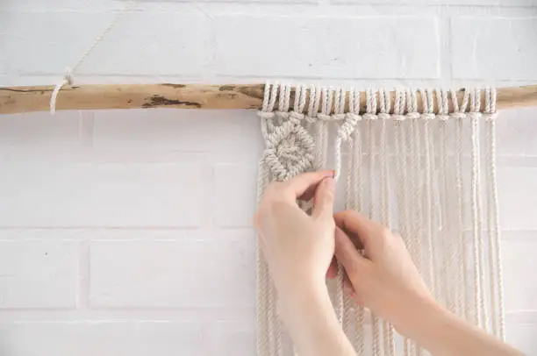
The camera sees the painted brick at (326, 46) at a depth of 85 cm.
Straight-line distance, the point at (318, 188) to the painted brick at (326, 46): 16 cm.
From the viewpoint of this photo, the point at (254, 77) is 85 cm away.
